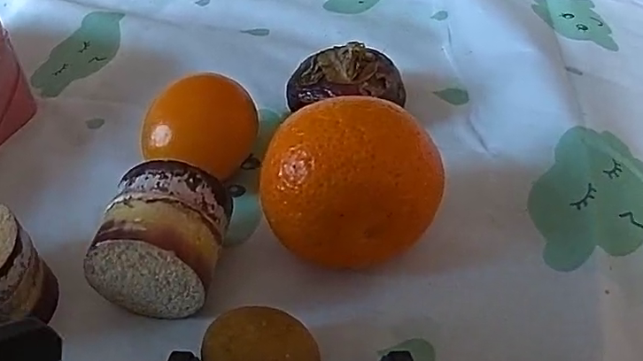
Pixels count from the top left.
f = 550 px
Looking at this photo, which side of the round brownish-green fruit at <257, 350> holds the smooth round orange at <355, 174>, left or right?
right
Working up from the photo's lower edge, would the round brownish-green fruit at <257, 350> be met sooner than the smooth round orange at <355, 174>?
yes
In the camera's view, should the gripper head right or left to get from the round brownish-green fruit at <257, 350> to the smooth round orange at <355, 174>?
right
